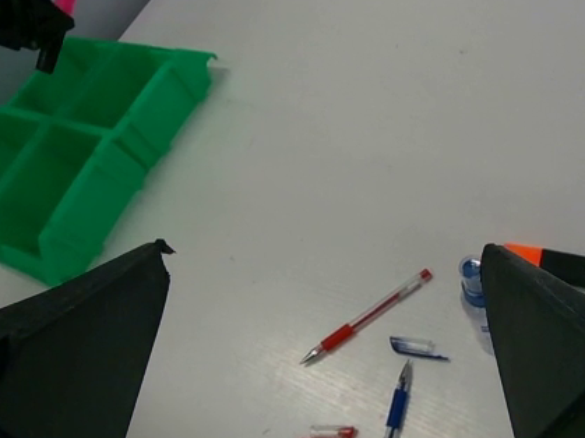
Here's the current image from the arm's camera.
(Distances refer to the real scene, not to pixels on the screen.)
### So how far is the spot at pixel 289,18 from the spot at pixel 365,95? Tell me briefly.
Looks like 20.8 centimetres.

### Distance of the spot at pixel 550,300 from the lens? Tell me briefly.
I'd say 9.9 centimetres.

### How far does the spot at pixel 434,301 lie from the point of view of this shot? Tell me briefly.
The spot at pixel 434,301 sits about 46.4 centimetres away.

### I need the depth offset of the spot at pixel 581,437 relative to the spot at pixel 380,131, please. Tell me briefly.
-49.7 centimetres, approximately.

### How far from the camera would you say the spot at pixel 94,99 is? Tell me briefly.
Maybe 72.2 centimetres.

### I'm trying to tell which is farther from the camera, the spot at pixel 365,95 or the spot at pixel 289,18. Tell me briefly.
My answer is the spot at pixel 289,18.

